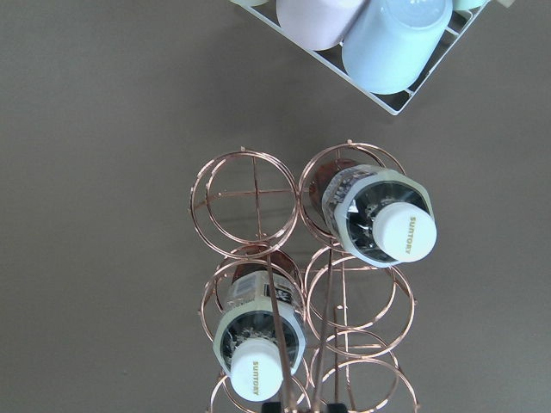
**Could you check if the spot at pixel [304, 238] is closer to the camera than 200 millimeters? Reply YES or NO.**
NO

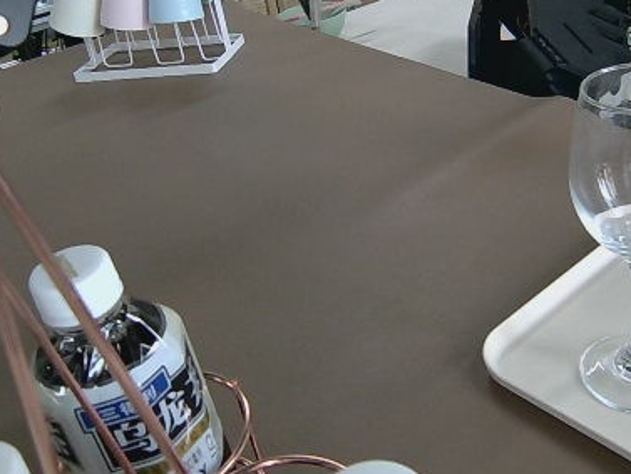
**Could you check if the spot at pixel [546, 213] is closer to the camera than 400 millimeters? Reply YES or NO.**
NO

